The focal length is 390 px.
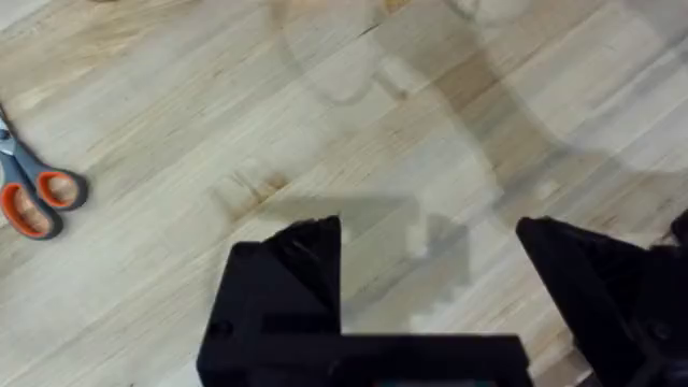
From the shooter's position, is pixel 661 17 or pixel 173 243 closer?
pixel 173 243

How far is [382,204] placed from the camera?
1.401 ft

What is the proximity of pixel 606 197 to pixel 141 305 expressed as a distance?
519 mm

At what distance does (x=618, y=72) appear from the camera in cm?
45.5

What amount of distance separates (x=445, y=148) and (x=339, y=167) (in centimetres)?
12.1

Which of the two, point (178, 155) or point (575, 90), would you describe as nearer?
point (178, 155)

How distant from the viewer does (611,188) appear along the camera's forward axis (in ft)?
1.447

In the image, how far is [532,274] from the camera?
1.400ft

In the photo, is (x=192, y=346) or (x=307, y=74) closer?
(x=192, y=346)

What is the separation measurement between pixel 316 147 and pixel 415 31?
0.176 meters

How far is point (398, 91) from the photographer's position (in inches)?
17.33

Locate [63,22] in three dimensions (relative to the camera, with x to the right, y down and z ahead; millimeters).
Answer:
(-304, -193, 430)

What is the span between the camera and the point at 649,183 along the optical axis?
0.444 meters

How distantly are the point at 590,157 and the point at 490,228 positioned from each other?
0.143 metres

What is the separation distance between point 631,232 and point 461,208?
194mm

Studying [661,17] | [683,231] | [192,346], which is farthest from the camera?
[661,17]

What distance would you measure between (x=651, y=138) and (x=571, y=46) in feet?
0.457

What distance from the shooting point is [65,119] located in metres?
0.420

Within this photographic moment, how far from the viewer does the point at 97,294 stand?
15.91 inches

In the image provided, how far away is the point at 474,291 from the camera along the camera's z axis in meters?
0.423

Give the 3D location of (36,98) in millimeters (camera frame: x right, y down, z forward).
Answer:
(-328, -107, 421)

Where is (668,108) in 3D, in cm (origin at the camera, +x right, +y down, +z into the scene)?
(37.9, -10.4, 45.3)

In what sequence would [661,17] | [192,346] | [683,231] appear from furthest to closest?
[661,17] → [683,231] → [192,346]
